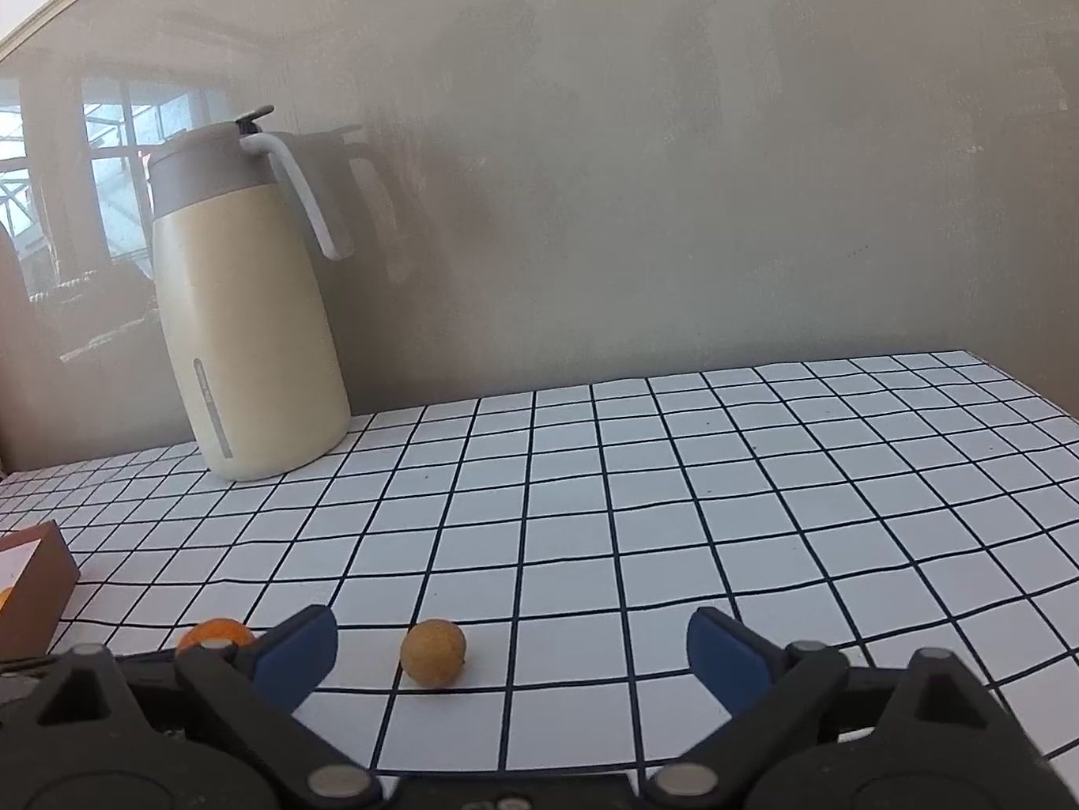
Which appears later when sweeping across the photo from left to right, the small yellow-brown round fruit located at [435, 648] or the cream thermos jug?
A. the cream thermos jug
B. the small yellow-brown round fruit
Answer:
B. the small yellow-brown round fruit
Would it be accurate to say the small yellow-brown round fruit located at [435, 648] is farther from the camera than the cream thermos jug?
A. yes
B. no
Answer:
B. no
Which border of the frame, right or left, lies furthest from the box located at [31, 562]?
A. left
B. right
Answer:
B. right
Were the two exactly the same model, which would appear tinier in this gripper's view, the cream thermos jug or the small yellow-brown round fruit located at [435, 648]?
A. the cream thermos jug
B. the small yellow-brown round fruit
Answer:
A. the cream thermos jug
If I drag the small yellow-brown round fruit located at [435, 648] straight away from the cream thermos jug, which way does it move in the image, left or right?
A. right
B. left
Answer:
A. right
